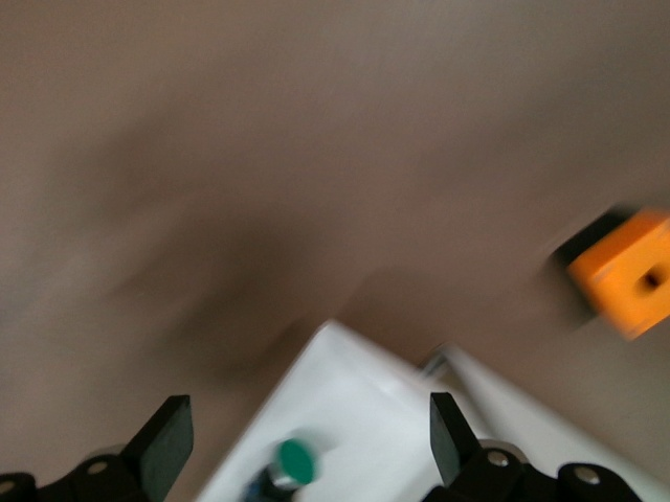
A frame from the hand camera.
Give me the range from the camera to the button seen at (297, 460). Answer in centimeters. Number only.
28.3

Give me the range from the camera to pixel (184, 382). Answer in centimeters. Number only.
41.0

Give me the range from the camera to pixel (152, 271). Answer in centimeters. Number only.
37.7

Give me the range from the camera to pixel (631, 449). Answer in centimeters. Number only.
45.6

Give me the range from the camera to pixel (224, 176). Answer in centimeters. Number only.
35.9

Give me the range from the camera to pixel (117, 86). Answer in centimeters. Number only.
33.4

